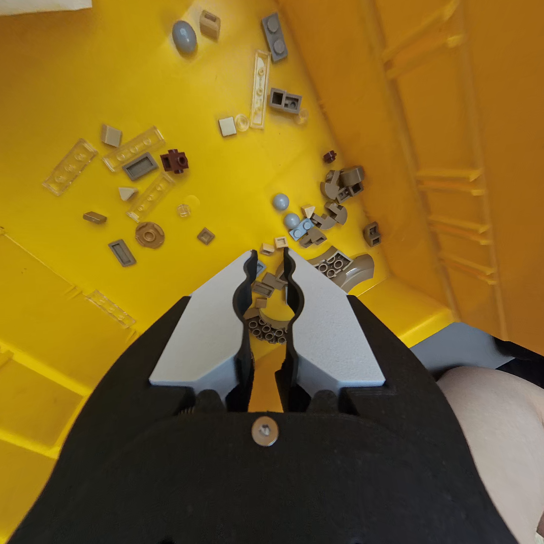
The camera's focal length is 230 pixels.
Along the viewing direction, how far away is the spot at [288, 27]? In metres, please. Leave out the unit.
0.110
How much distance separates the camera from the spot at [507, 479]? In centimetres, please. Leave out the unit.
17.9
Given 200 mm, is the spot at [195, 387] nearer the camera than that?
Yes.
